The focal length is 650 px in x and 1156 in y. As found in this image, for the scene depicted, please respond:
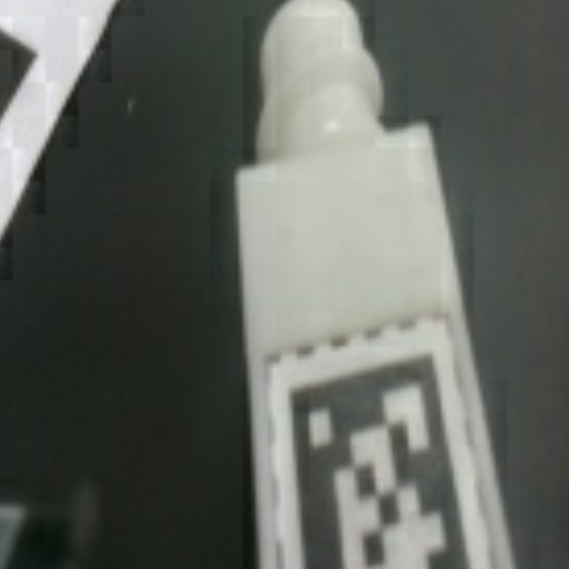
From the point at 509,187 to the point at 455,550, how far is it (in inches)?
2.48

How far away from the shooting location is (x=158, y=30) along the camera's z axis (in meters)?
0.15

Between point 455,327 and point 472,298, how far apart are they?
36mm

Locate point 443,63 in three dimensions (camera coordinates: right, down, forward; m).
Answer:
(0.035, -0.027, 0.141)

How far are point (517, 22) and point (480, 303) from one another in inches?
1.71

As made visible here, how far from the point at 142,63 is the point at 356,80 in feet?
0.19

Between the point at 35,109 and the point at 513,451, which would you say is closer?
the point at 513,451

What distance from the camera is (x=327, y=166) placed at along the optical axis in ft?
0.32

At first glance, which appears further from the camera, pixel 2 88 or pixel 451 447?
pixel 2 88

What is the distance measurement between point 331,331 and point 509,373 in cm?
4.5

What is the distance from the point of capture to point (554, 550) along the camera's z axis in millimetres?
107

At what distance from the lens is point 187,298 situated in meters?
0.13

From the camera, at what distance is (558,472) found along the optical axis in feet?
0.36

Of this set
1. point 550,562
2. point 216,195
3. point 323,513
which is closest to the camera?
point 323,513

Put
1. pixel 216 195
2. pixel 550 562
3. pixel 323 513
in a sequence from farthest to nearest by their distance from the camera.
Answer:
pixel 216 195, pixel 550 562, pixel 323 513

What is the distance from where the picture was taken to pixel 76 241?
13.4 centimetres

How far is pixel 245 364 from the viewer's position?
0.12 metres

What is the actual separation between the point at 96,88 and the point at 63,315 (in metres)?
0.03

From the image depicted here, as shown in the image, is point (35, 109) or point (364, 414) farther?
point (35, 109)

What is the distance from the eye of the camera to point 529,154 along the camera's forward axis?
13.1cm

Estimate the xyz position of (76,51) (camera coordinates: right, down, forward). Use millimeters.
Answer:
(-48, -30, 150)

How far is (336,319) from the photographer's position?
0.09 metres

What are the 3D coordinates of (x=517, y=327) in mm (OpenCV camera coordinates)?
(43, 5, 120)
